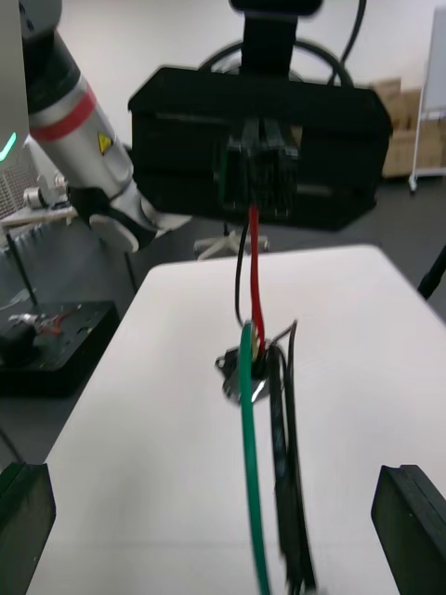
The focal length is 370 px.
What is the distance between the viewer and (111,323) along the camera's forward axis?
2.145 metres

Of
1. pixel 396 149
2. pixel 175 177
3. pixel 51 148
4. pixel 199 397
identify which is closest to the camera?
pixel 175 177

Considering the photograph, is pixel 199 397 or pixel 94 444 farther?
pixel 199 397

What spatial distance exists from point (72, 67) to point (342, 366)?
1.980 feet

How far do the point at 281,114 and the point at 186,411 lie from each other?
543mm

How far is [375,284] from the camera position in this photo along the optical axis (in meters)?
0.916

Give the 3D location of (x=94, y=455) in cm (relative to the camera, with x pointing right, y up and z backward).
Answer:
(-19.2, -24.4, -56.5)

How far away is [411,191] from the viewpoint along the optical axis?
13.194 ft

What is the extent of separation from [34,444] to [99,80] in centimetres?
430.5

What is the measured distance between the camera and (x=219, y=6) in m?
3.877

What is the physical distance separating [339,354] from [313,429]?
19.2cm

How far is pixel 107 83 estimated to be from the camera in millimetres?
4333

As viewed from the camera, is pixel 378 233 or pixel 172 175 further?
pixel 378 233

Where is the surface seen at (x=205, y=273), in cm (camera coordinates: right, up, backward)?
(-3.7, 7.5, -111.7)

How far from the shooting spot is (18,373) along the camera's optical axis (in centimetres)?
176.8

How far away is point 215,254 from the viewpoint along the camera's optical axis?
3.090m

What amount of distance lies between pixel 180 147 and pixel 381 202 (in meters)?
4.182

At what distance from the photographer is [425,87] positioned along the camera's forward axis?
11.928ft

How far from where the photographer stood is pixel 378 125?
158 mm

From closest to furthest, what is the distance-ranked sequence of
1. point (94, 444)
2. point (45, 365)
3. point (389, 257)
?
point (94, 444), point (45, 365), point (389, 257)

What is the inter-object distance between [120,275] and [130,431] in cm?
248.2

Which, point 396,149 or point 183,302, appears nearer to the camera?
point 183,302

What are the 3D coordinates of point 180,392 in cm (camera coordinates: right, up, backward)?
(-6.7, -17.1, -66.4)
